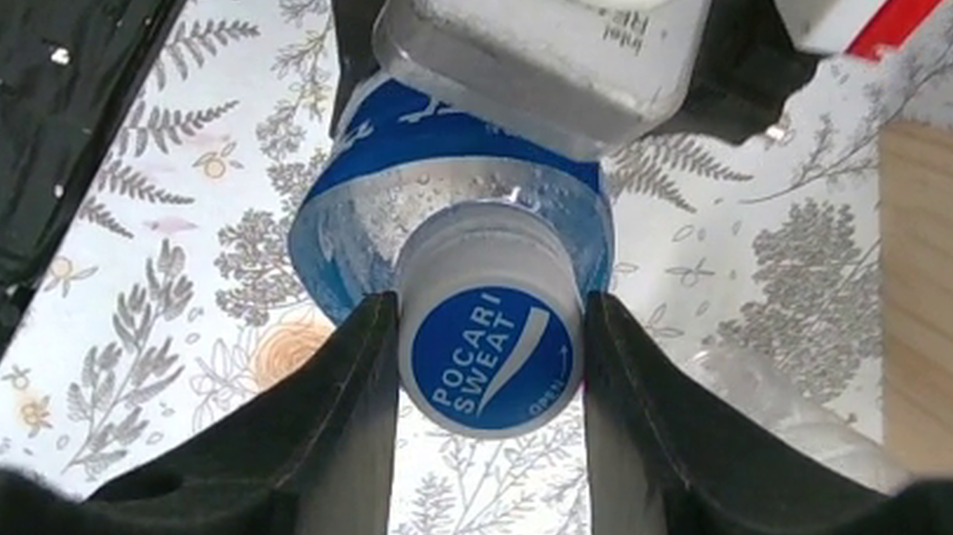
<question>how far is it the bottle cap at <489, 301> to the label at <494, 355></question>
<answer>~0.9 centimetres.</answer>
<question>How wide is the label at <494, 355> from the gripper's point of view?</question>
<answer>~2.4 centimetres.</answer>
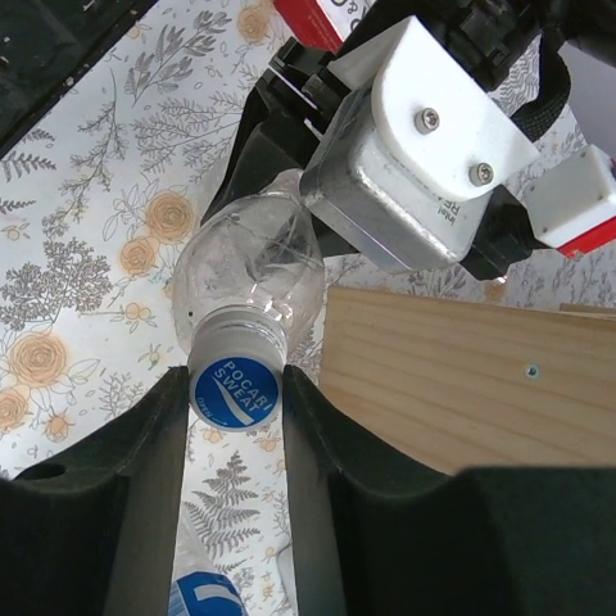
<question>how far is it the bottle cap at <238, 345> to the label at <235, 390></question>
<answer>~1.3 centimetres.</answer>
<question>How wide is the bottle cap from the gripper's point of view?</question>
<answer>~2.7 centimetres.</answer>
